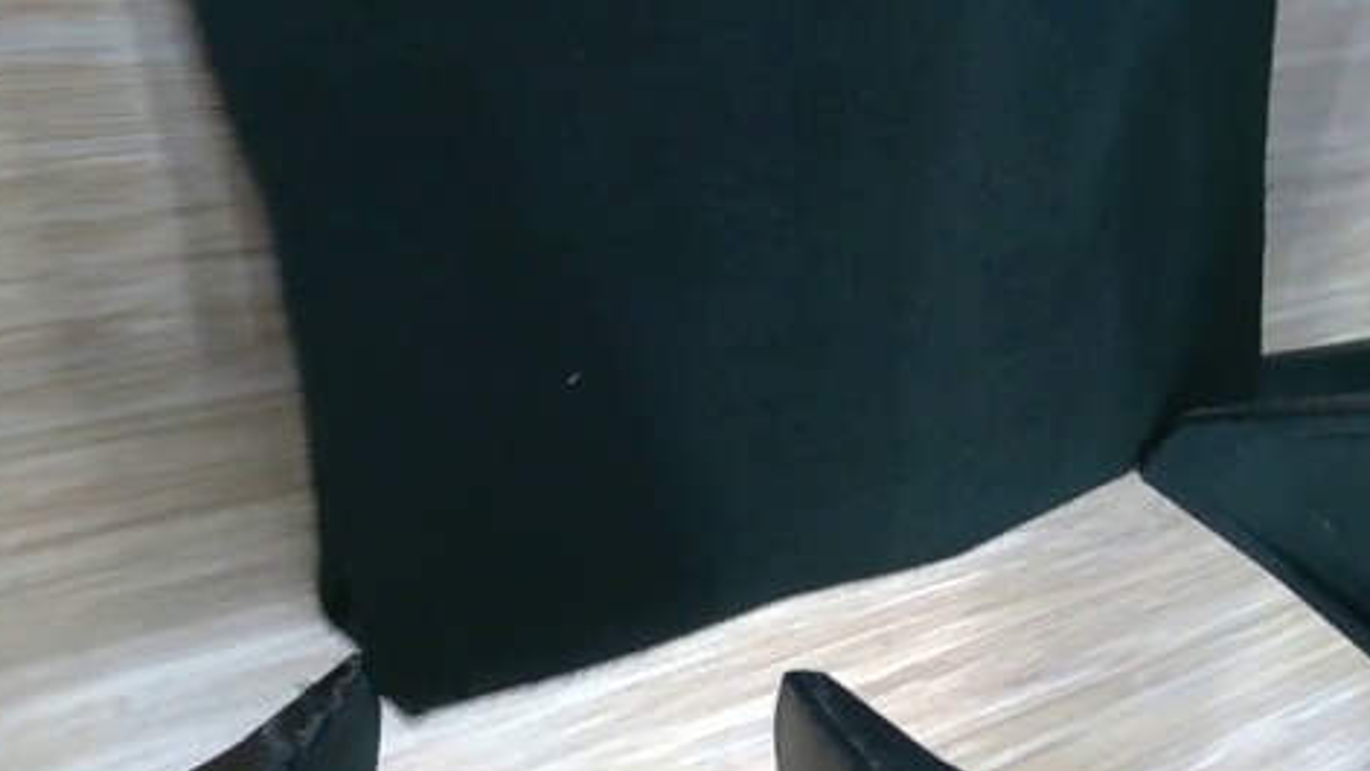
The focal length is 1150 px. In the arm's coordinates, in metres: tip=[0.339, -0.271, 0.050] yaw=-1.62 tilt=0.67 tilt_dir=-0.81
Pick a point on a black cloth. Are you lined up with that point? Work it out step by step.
Black cloth: pixel (766, 205)
Spot straight below the gripper: (481, 582)
Offset right in the image ≈ 0.046 m
Offset up in the image ≈ 0.054 m
Image right, in the arm's axes = (cos(yaw), sin(yaw)) = (cos(-1.62), sin(-1.62)) = (-0.049, -0.999)
Image up, in the arm's axes = (-sin(yaw), cos(yaw)) = (0.999, -0.049)
Move = offset right × image right + offset up × image up = 0.046 × (-0.049, -0.999) + 0.054 × (0.999, -0.049) = (0.052, -0.049) m
Target = tip + move = (0.339, -0.271) + (0.052, -0.049) = (0.391, -0.320) m
Length of the move = √(0.052² + (-0.049)²) = 0.071 m
Lined up (within 0.02 m)? 0.071 ≥ 0.02, so no
